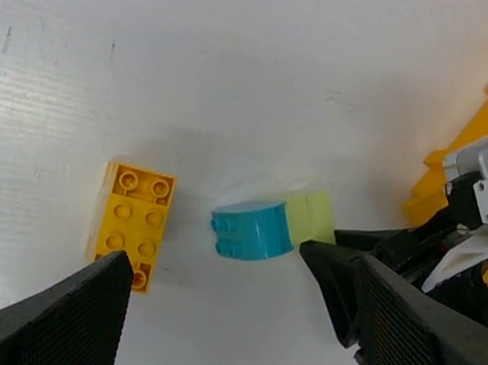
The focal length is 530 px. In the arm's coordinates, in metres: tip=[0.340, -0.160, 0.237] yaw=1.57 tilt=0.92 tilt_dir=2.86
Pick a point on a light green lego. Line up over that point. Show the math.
Light green lego: at (309, 209)
Where the gripper would land: (163, 230)
Gap right in the picture: about 0.116 m
Gap up in the picture: about 0.010 m
Picture right, in the arm's axes = (cos(yaw), sin(yaw)) = (cos(1.57), sin(1.57)) = (0.001, 1.000)
Picture up, in the arm's axes = (-sin(yaw), cos(yaw)) = (-1.000, 0.001)
Move = gap right * picture right + gap up * picture up = 0.116 * (0.001, 1.000) + 0.010 * (-1.000, 0.001) = (-0.010, 0.116) m
New position = tip + move = (0.340, -0.160) + (-0.010, 0.116) = (0.330, -0.044) m
Length of the move = sqrt((-0.010)^2 + 0.116^2) = 0.116 m
Already lined up (within 0.02 m)? 0.116 >= 0.02, so no
